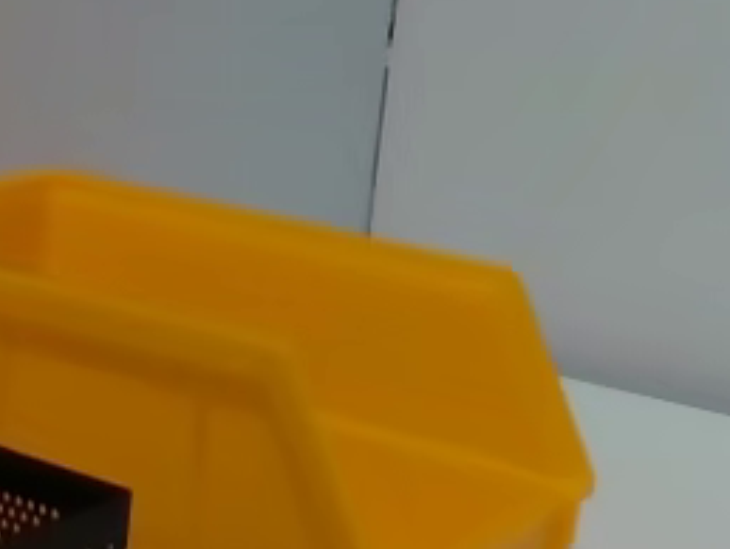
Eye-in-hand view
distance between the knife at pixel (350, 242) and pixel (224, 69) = No knife in view
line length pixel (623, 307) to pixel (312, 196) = 175 millimetres
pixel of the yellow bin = (171, 423)
